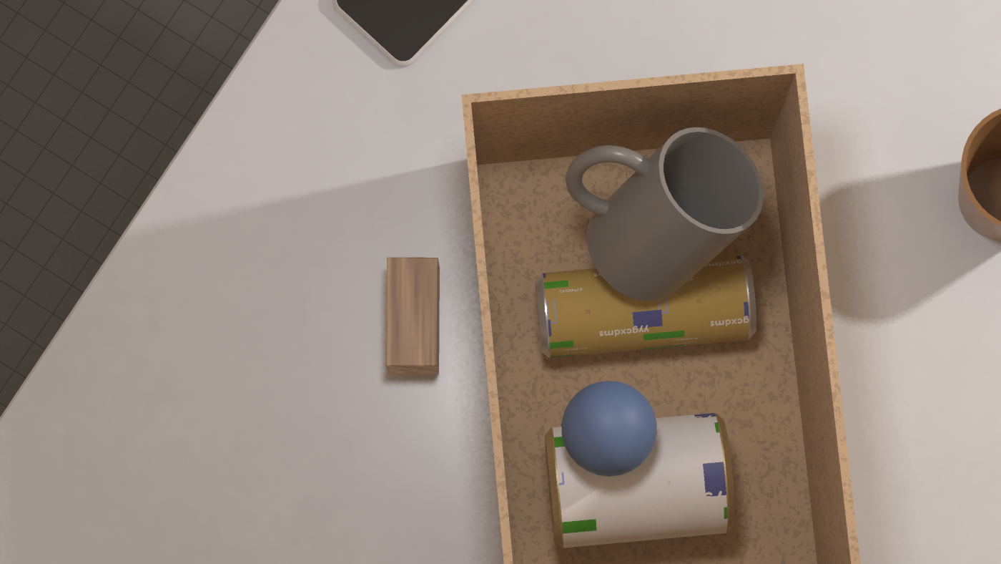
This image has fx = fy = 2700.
1. Is the gap between the camera and the block at pixel 412,315 smaller than 0.96 m?
(A) No
(B) Yes
A
2. How far does the can at pixel 648,493 lie from the point of view of this shot?
(A) 2.61 m
(B) 1.62 m
(C) 4.20 m
B
3. Camera distance of the ball at pixel 608,428?
(A) 1.58 m
(B) 0.41 m
(C) 3.10 m
(D) 0.80 m
A
4. How far away does point 987,236 sit from the point where this was shot?
(A) 1.72 m
(B) 0.83 m
(C) 0.40 m
(D) 0.19 m
A
5. I'd like the distance from the camera to point 488,201.
(A) 3.48 m
(B) 1.73 m
(C) 7.00 m
(D) 0.86 m
B
6. Could you work out the distance between the block at pixel 412,315 and the can at pixel 648,493?
(A) 0.05 m
(B) 0.03 m
(C) 0.19 m
(D) 0.10 m
C
